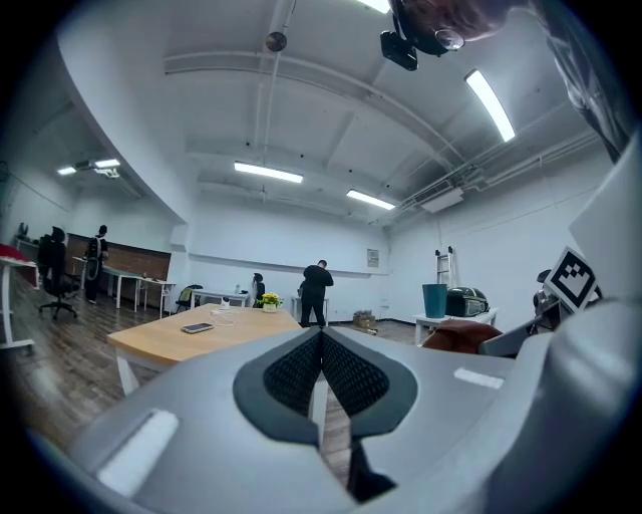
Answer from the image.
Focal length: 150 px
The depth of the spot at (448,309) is 1.057 meters.
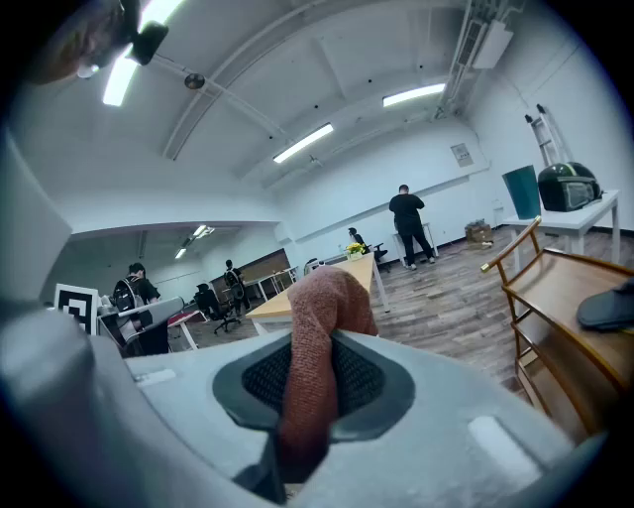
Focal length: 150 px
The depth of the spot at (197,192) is 2.100 meters.
